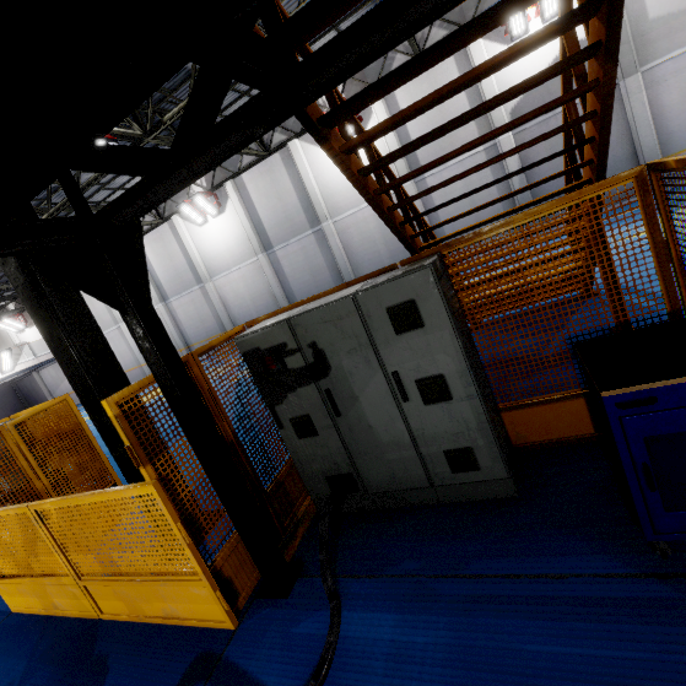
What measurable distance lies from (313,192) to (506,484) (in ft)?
55.6

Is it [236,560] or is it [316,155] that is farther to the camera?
[316,155]

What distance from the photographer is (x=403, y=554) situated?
344 centimetres

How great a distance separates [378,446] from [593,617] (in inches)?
75.3

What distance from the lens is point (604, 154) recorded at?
394 cm

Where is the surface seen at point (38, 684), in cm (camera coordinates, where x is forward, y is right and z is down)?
(365, -290, 324)

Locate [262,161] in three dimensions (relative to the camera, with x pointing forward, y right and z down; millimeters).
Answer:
(18585, -3918, -8734)

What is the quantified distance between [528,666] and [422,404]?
1.80 metres

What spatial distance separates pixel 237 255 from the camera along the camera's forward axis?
68.3ft

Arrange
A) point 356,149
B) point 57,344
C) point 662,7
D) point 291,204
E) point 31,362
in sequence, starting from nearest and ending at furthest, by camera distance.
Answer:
point 356,149 → point 57,344 → point 662,7 → point 291,204 → point 31,362

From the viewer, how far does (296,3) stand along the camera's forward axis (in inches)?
417

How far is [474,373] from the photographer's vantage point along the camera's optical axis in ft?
10.9

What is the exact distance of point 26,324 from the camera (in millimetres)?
28748

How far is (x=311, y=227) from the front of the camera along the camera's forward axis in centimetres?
1896

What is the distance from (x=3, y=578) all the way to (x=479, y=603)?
19.0 feet

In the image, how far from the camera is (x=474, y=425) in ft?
11.2

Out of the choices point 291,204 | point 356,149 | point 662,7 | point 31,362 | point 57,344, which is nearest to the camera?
point 356,149

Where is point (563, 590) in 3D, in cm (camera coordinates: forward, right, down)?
(264, 143, 161)

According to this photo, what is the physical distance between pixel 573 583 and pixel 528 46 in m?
3.70

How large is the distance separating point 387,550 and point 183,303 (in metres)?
22.4

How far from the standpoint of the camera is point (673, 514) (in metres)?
2.46

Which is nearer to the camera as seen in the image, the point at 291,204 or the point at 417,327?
the point at 417,327

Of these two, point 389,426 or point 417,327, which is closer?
point 417,327
